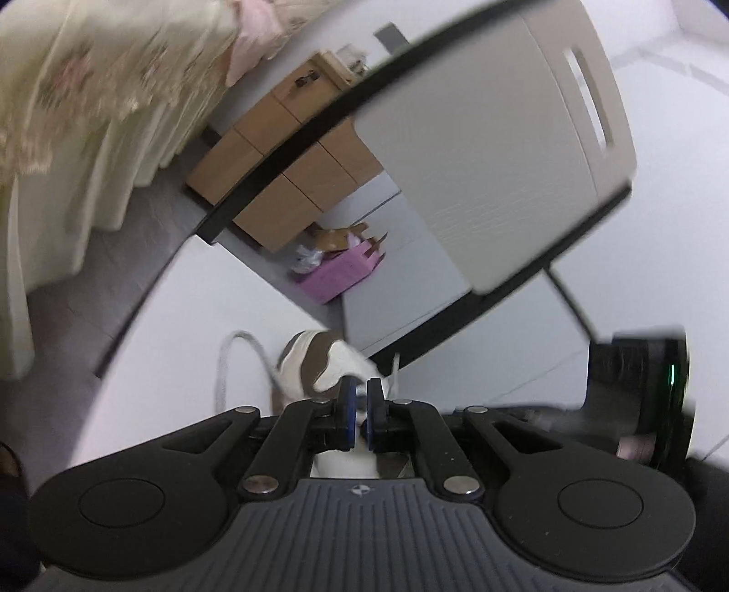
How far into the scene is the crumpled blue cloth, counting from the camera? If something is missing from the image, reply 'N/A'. N/A
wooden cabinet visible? yes
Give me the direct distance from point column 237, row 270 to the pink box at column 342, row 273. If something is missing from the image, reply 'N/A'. approx. 90.5 cm
